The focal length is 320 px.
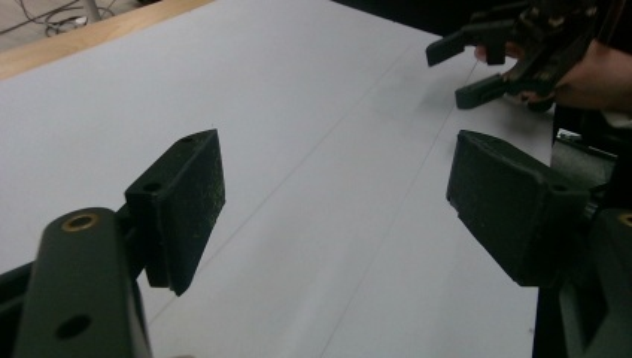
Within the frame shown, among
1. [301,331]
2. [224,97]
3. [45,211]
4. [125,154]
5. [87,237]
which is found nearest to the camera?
[87,237]

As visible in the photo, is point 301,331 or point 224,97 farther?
point 224,97

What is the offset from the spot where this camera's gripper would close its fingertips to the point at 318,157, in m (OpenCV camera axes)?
(-0.003, -0.015, 0.184)

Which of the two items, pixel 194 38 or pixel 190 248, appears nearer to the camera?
pixel 190 248

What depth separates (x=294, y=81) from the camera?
0.373 meters

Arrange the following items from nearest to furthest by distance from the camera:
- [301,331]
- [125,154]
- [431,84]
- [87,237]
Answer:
[87,237]
[301,331]
[125,154]
[431,84]

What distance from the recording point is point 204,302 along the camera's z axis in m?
0.194

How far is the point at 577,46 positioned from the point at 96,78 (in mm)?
464

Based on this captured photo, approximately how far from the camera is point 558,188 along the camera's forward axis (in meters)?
0.073

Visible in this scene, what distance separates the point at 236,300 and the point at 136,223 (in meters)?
0.139

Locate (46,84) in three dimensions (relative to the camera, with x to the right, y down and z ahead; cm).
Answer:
(-27.0, -9.5, 32.3)

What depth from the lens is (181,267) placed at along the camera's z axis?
0.261 ft

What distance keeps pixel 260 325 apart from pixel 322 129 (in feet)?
0.632

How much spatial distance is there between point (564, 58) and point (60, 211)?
42.1cm

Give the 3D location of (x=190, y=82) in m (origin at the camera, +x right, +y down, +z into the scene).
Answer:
(-0.136, -0.104, 0.348)

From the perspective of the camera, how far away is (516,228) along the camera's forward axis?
81 millimetres

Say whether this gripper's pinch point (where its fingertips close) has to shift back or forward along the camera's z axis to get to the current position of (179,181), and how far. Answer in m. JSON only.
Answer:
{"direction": "back", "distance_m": 0.030}

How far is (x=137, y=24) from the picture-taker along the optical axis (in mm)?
476

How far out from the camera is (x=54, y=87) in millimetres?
320

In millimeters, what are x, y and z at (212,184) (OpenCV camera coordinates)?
(-32, 2, 100)

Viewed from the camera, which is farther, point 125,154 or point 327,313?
point 125,154

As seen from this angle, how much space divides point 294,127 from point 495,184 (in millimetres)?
244

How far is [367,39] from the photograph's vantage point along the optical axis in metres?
0.472

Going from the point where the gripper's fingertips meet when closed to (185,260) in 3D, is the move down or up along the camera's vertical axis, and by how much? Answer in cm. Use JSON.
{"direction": "down", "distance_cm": 2.5}

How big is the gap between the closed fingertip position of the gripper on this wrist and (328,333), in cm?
12.6

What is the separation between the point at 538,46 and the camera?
0.955ft

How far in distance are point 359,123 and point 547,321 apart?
222 millimetres
